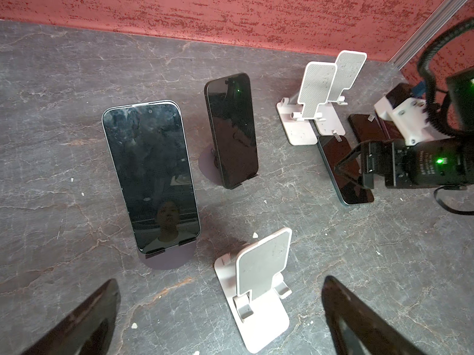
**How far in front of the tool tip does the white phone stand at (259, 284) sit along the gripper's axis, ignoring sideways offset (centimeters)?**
8.7 centimeters.

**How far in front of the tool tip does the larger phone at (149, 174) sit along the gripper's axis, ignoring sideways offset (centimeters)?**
12.1 centimeters.

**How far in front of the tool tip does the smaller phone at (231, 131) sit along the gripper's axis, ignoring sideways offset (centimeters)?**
22.0 centimeters.

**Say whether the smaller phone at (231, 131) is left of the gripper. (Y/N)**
N

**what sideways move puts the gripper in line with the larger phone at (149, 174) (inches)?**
It's 2.7 inches left.

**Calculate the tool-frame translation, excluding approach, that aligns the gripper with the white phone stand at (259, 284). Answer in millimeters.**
Move 45 millimeters right and 116 millimeters down.

